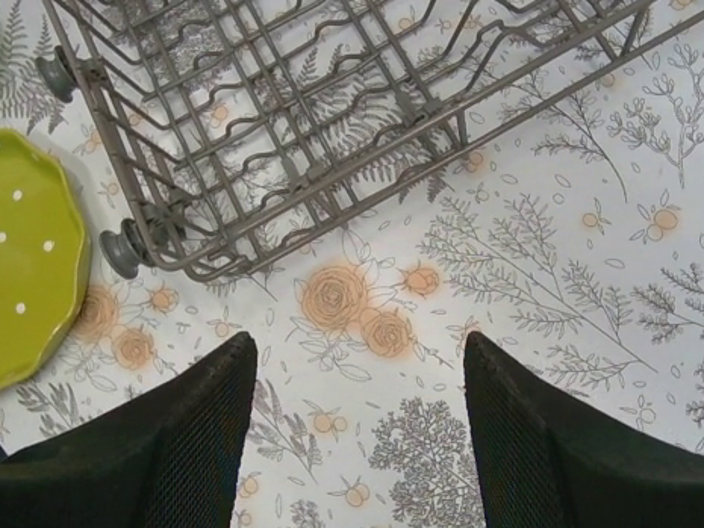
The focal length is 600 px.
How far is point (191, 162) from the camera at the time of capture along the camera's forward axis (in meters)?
0.39

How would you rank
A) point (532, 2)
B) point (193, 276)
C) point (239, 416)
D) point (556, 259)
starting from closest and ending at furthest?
point (239, 416) < point (193, 276) < point (556, 259) < point (532, 2)

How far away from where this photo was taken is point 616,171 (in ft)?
1.16

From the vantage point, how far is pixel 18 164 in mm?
430

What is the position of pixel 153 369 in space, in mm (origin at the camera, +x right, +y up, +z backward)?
(-131, -70, -394)

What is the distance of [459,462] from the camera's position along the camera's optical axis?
0.34m

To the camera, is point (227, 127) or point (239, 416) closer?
point (239, 416)

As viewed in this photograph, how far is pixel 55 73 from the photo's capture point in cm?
34.3

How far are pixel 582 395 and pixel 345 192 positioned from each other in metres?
0.19

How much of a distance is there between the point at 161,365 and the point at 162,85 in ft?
0.65

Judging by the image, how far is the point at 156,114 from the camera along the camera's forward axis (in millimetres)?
424

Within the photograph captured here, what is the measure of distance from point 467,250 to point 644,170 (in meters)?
0.12

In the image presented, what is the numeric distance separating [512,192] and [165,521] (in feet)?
1.04

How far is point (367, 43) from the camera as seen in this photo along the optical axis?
39.2 cm

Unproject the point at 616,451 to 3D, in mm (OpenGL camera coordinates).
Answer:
(34, -24, -74)

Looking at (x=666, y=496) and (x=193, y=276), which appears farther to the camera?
(x=193, y=276)

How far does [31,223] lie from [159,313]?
11.8 cm

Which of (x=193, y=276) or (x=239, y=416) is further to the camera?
(x=193, y=276)

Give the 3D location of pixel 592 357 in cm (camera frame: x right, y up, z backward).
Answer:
(13.9, -5.4, -33.9)

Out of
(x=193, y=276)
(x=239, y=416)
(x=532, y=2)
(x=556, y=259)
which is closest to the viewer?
(x=239, y=416)

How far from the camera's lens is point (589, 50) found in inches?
14.47

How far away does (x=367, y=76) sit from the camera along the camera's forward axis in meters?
0.39

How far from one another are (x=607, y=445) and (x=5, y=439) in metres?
0.44
